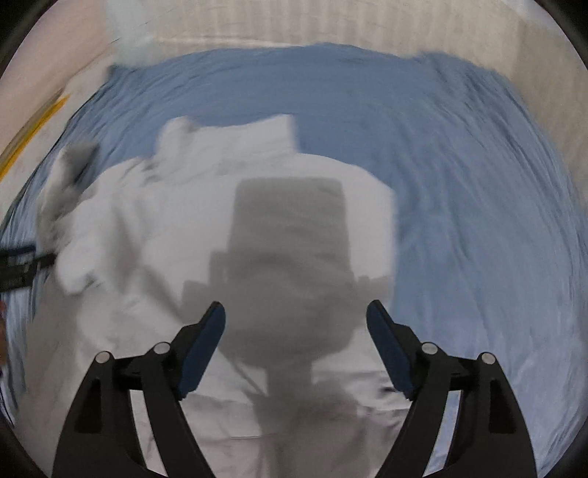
* **the surface at x=360, y=135 rearward offset from the surface at x=162, y=290:** 18.3 centimetres
* **depth to the surface at x=321, y=341:** 15.1 centimetres
* **the surface at x=375, y=273 camera range:** 18.8 centimetres
* **the surface at x=125, y=238 depth value:** 17.0 centimetres
* **the surface at x=316, y=254 depth:** 18.6 centimetres
* **Distance (the surface at x=375, y=273, the surface at x=316, y=254):** 5.5 centimetres
